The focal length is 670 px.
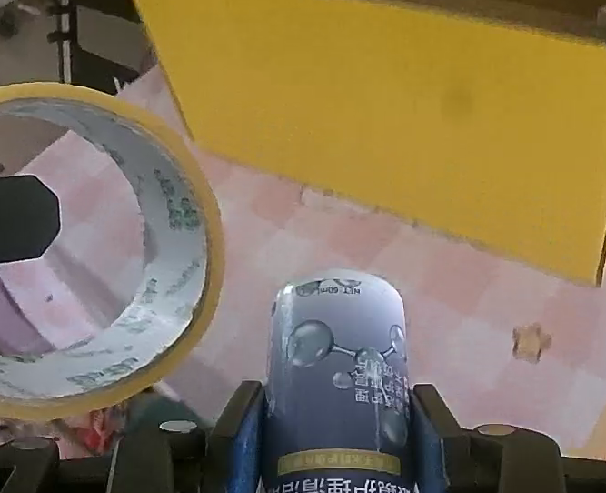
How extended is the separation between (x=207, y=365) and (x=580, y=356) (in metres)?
0.15

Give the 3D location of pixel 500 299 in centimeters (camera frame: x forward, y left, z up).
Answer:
(27.5, -8.2, -2.2)

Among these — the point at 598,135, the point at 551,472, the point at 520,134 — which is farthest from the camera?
the point at 520,134

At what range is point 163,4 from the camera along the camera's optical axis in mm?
300

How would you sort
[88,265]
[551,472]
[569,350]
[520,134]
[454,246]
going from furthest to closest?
1. [88,265]
2. [454,246]
3. [569,350]
4. [520,134]
5. [551,472]

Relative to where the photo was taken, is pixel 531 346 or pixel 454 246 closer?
pixel 531 346

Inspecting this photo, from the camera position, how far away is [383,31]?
0.770 feet

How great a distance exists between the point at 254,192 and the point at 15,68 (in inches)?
80.80

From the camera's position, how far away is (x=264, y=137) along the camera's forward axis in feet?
1.09

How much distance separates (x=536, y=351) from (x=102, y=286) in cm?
20.9

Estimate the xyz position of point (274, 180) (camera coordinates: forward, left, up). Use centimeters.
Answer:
(35.3, 1.5, 3.4)

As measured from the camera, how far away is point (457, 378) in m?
0.26

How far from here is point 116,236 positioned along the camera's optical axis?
1.154ft

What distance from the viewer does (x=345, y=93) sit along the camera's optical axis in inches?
10.76

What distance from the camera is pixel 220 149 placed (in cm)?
36.7

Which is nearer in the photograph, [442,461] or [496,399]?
[442,461]

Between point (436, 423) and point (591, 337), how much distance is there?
17.5 cm

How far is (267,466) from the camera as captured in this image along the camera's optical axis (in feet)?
0.38

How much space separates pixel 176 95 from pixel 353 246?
12.7cm

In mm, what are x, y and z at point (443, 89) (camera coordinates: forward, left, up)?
(238, -51, 57)

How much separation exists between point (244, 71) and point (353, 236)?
3.58 inches

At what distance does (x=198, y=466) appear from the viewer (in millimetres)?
95

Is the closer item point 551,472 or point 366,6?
point 551,472
